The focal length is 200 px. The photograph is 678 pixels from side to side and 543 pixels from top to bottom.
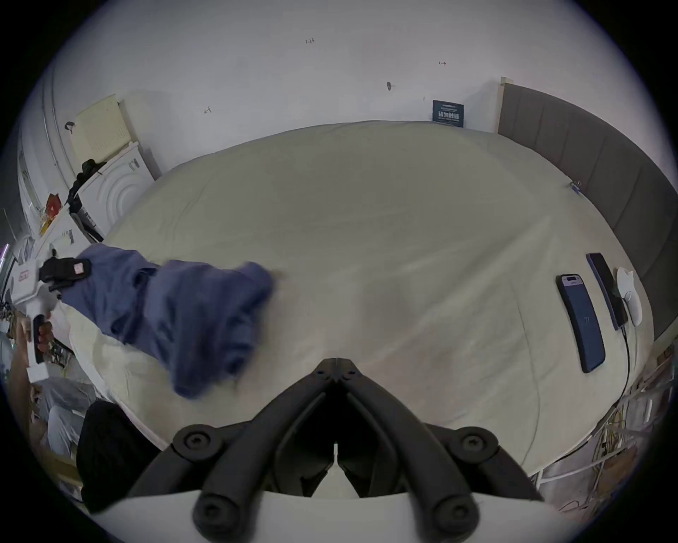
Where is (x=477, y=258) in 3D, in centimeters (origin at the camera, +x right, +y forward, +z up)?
(17.5, 21.5, 1.6)

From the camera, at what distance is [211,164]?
2.167 feet

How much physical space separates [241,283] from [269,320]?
51 millimetres

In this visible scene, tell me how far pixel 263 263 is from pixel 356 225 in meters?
0.14

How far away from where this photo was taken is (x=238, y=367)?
0.17 metres

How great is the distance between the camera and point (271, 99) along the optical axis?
2.385 ft

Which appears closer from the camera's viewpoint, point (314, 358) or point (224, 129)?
point (314, 358)

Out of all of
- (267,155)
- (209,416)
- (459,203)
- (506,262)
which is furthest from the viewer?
(267,155)

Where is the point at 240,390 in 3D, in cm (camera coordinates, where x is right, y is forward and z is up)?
(-9.6, 15.8, -11.5)

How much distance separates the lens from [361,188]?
1.085ft

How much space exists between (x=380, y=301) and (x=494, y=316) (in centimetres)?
13.0

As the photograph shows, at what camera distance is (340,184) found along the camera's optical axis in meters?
0.35

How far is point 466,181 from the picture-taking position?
0.32 metres

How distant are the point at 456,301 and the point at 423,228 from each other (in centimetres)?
11.3

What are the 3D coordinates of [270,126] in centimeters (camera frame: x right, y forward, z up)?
(-36.4, 84.4, 77.1)

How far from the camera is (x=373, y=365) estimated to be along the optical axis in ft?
0.54

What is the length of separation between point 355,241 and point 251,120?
1.07 meters

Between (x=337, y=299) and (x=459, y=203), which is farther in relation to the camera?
(x=459, y=203)

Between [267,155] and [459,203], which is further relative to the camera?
[267,155]

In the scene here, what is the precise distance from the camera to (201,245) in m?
0.29

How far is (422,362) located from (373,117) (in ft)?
3.50

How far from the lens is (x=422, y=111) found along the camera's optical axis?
0.74m

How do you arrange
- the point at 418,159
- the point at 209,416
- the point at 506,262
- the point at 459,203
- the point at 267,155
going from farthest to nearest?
the point at 267,155
the point at 418,159
the point at 459,203
the point at 506,262
the point at 209,416
